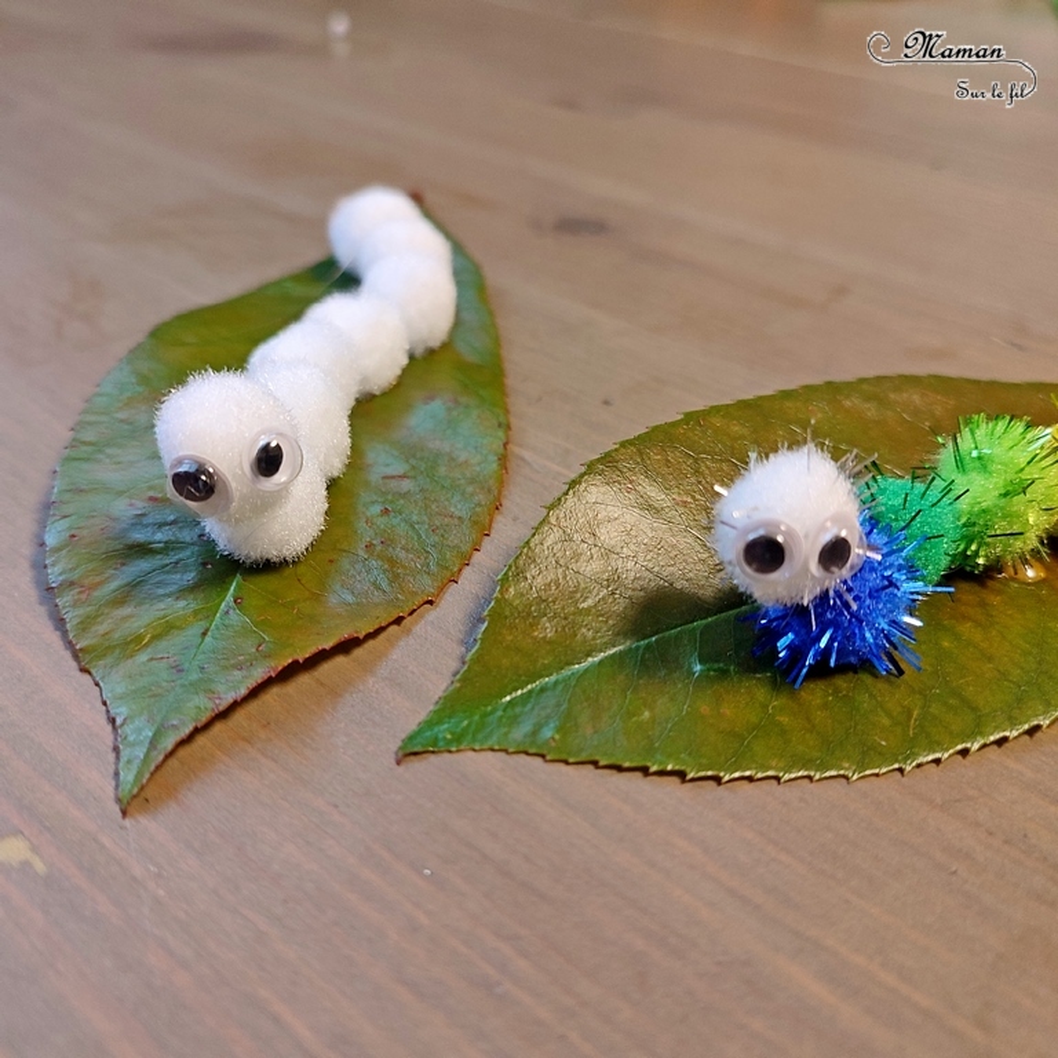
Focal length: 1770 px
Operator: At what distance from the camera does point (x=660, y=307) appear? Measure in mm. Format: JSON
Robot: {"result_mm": 192}
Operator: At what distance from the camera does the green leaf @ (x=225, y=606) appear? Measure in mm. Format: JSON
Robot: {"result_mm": 136}
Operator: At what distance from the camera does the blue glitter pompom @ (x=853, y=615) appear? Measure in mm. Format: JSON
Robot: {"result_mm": 130}
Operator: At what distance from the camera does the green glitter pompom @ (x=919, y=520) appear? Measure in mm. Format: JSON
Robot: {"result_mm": 137}
